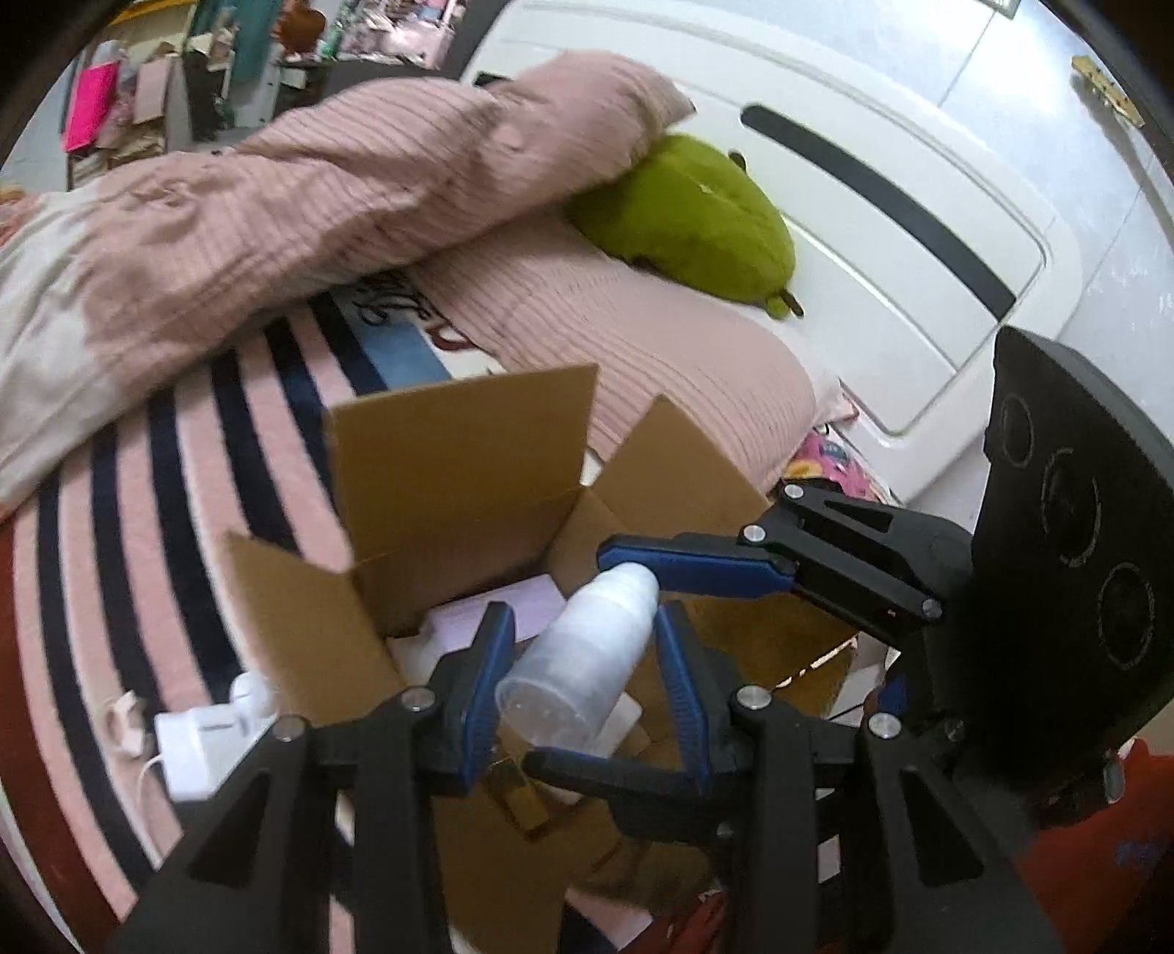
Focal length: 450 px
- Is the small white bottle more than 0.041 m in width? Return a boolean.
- False
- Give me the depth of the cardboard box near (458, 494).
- 0.190 m
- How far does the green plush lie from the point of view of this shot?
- 0.480 m
